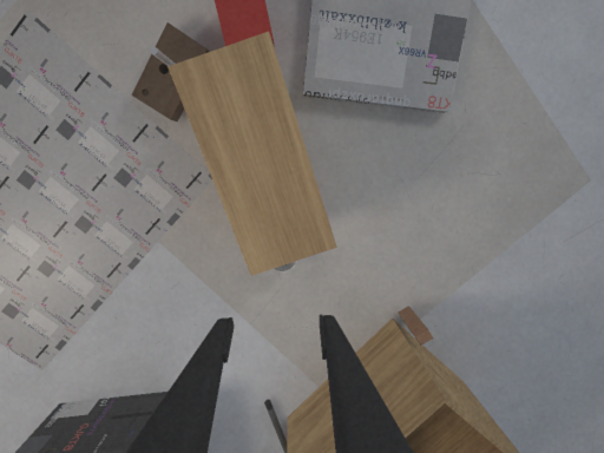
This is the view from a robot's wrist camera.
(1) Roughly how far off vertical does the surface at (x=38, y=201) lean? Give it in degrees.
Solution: 90°
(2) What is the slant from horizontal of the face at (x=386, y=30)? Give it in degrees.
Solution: 0°
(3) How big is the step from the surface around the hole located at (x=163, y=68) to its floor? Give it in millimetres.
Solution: 14mm
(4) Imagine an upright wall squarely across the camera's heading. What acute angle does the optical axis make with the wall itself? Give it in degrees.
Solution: 13°
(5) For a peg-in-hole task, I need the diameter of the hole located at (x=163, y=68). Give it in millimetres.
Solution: 8mm
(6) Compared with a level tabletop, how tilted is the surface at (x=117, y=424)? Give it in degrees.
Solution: 90°
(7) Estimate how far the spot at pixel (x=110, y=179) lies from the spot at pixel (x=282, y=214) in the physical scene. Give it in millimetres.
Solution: 197mm
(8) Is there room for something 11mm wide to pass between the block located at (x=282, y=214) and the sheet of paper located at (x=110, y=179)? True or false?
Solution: true
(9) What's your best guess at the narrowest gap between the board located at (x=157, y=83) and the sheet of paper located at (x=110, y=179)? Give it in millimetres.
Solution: 8mm
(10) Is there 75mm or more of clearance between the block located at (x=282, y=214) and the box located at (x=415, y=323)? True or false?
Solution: true
